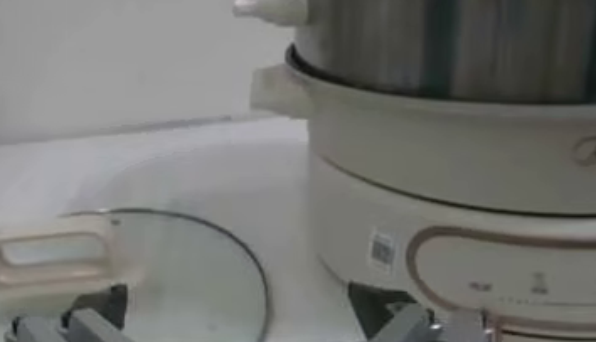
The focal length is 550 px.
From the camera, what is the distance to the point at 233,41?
695 mm

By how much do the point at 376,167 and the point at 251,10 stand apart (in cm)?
12.1

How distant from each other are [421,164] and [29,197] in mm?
417

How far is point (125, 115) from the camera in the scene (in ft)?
2.33

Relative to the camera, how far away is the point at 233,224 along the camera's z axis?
47.6 centimetres

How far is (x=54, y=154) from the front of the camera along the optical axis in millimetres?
649

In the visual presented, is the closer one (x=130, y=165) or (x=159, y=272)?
(x=159, y=272)

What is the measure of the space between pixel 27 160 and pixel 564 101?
58.3cm

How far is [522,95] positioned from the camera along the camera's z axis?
262 mm

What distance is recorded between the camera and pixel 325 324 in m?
0.36

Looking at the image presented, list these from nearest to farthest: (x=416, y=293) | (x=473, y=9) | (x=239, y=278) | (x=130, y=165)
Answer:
(x=473, y=9), (x=416, y=293), (x=239, y=278), (x=130, y=165)

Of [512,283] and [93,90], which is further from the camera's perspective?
[93,90]

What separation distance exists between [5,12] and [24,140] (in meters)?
0.17

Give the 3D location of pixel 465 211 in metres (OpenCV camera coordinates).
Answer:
(0.084, 0.020, 0.299)

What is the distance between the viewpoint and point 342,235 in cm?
36.3

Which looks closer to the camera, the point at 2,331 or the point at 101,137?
the point at 2,331

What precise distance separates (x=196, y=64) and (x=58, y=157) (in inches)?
8.25

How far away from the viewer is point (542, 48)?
9.98 inches

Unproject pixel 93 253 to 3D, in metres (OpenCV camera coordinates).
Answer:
(-0.143, 0.058, 0.370)

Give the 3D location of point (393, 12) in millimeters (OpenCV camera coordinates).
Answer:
(45, -77, 279)

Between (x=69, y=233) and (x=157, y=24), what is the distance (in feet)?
1.34

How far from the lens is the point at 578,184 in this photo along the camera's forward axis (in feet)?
0.91

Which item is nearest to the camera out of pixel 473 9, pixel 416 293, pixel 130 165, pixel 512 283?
pixel 473 9
